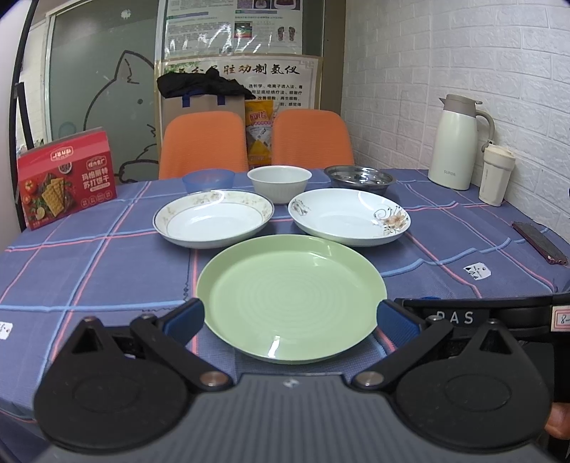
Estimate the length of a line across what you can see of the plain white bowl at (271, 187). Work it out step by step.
Physical span ≈ 9.0 cm
Opposite edges: (253, 184), (306, 184)
Span in pixels = 306 − 253 = 53 px
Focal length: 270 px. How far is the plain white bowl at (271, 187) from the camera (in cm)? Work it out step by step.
Depth = focal length × physical span / span in pixels = 270 × 9.0 / 53 = 45.8 cm
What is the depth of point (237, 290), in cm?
26.0
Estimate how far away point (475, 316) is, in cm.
11.2
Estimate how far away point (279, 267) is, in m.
0.29
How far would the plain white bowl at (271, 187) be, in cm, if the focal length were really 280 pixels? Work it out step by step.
Depth = focal length × physical span / span in pixels = 280 × 9.0 / 53 = 47.5 cm
